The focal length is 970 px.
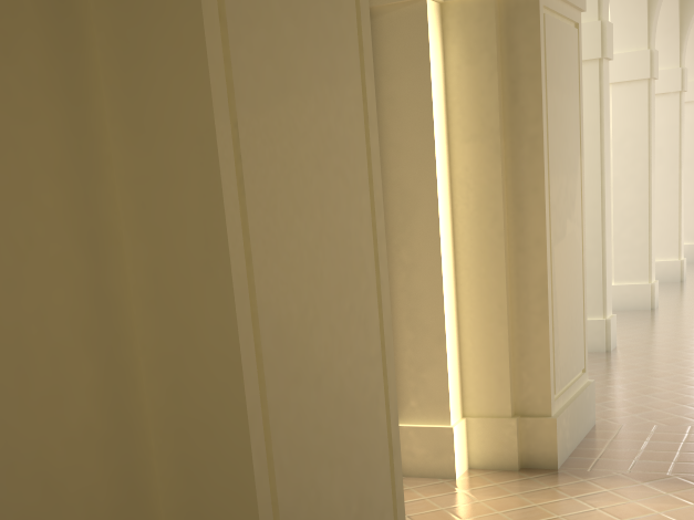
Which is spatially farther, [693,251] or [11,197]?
[693,251]

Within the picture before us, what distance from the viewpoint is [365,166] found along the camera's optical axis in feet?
14.9

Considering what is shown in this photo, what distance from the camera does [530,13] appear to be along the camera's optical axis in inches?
294

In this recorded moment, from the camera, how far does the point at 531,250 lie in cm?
760

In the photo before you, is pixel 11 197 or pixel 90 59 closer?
pixel 11 197

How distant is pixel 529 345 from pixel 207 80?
481 centimetres

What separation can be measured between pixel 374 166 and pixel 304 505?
1644mm

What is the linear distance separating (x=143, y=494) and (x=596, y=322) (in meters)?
9.80

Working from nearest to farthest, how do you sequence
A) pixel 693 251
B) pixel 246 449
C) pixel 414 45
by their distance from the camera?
pixel 246 449, pixel 414 45, pixel 693 251

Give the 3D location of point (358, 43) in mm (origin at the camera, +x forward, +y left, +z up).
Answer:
(4534, -48, 931)

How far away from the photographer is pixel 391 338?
475 centimetres

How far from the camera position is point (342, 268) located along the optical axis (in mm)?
4285

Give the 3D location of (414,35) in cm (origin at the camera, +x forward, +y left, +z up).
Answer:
(743, -48, 158)

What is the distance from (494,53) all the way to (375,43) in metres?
0.87

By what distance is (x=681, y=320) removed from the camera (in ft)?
48.1

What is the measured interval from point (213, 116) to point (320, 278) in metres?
0.92

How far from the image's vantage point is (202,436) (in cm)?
360

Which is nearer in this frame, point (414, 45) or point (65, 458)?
point (65, 458)

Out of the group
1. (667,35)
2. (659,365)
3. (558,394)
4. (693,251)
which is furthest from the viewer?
(693,251)

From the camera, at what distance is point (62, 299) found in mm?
3328

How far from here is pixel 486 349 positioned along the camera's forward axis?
25.3 ft

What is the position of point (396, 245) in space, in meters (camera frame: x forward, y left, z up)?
(7.63, -0.38, 0.11)

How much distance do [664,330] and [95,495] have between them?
1181 centimetres
